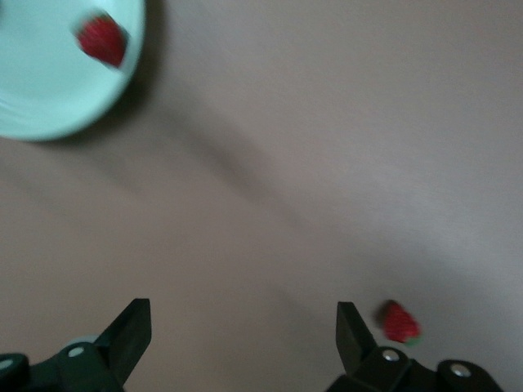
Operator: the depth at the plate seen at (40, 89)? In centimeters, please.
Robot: 25.1 cm, roughly.
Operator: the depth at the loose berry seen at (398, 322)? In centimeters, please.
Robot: 28.0 cm, roughly.
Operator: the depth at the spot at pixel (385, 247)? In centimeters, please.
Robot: 28.3 cm, roughly.
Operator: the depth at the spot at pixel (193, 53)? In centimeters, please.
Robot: 24.6 cm, roughly.
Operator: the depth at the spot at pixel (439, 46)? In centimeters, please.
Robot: 23.8 cm, roughly.
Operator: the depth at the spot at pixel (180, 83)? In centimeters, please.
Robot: 25.3 cm, roughly.
